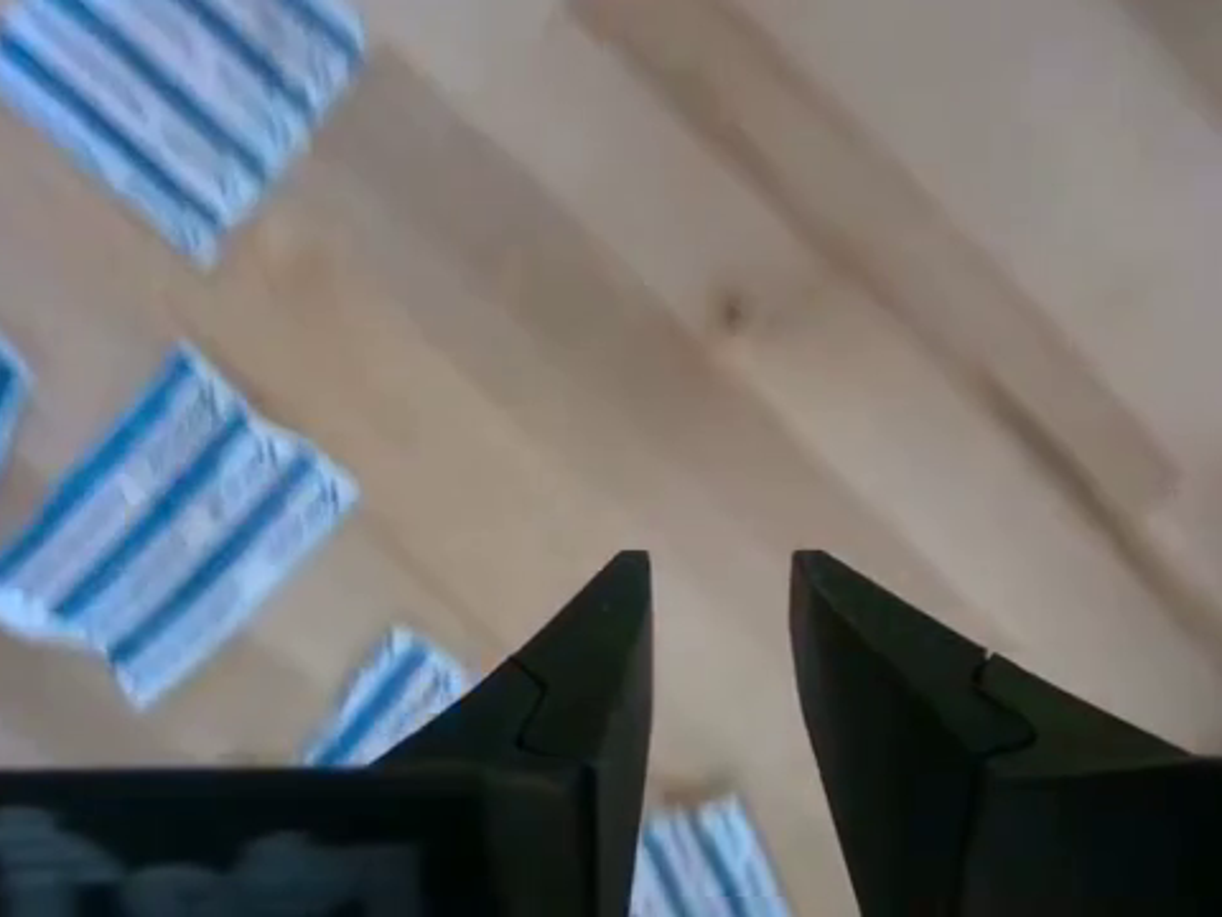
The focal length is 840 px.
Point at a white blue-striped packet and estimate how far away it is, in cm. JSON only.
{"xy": [202, 497], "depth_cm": 20.2}
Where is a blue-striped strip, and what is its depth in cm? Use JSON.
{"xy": [108, 457], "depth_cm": 20.0}
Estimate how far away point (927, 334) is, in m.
0.193
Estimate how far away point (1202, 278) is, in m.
0.192
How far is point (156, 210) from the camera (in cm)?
18.2
